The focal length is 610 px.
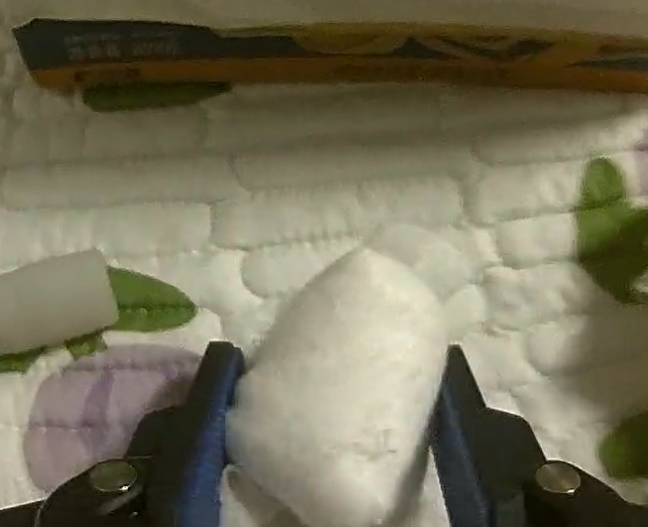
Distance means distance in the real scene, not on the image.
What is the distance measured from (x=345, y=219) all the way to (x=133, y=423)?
0.218 ft

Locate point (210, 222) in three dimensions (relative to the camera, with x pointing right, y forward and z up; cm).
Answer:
(-2.6, 13.9, 0.9)

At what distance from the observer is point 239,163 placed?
146mm

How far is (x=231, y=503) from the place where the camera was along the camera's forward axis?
4.05 inches

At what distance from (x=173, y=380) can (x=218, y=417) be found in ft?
0.084

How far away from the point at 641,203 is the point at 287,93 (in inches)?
3.94

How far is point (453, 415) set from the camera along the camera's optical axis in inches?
3.82

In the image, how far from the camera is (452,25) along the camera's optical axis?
0.437ft

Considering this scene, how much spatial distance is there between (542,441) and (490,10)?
9.7cm

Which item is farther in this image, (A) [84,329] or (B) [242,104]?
(B) [242,104]

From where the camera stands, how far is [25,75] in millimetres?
146

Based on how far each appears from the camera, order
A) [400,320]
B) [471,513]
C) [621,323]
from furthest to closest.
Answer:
[621,323], [400,320], [471,513]

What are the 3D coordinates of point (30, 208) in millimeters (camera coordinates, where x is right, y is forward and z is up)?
(-70, 133, 12)

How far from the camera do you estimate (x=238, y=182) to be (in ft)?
0.472

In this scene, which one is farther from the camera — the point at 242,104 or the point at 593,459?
the point at 242,104

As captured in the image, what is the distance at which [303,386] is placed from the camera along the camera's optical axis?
0.098 m

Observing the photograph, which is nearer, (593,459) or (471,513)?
(471,513)

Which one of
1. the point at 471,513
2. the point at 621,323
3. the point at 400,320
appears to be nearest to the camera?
the point at 471,513

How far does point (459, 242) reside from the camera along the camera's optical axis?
143mm

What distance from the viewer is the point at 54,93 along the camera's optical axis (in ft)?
0.479

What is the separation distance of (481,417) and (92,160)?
106 millimetres

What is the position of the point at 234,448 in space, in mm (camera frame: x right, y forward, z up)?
(-15, 99, -31)

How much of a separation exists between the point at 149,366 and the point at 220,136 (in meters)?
0.060
